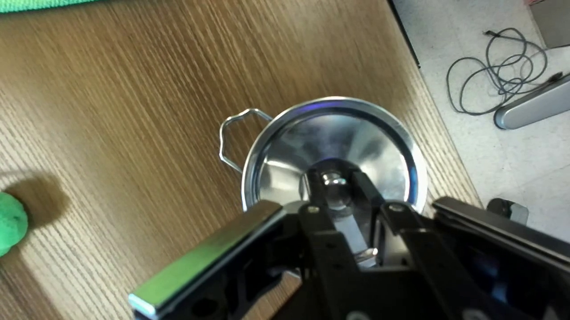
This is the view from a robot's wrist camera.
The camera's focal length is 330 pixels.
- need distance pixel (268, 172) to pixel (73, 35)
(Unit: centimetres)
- 14.8 centimeters
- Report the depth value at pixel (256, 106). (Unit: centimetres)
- 20.7 centimeters
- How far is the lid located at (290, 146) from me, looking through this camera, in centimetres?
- 18.3 centimeters
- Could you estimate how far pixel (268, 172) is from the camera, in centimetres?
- 18.6 centimeters
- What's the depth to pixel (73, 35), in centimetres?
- 20.1 centimeters
